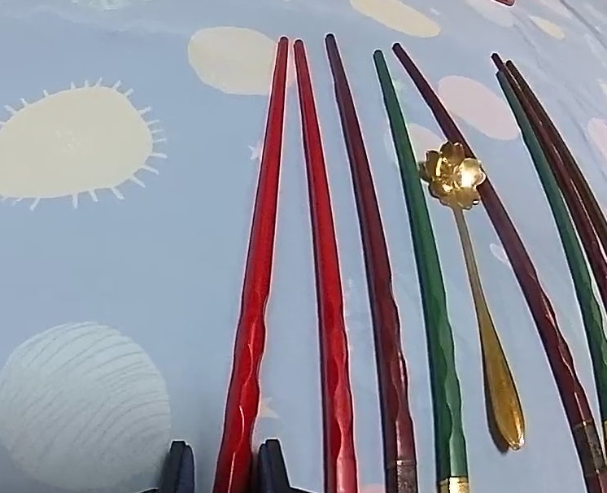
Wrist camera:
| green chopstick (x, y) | (427, 278) |
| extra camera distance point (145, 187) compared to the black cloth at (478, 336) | Black cloth not found |
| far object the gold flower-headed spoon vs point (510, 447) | The gold flower-headed spoon |
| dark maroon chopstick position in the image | (374, 278) |
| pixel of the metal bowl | Not in the image |
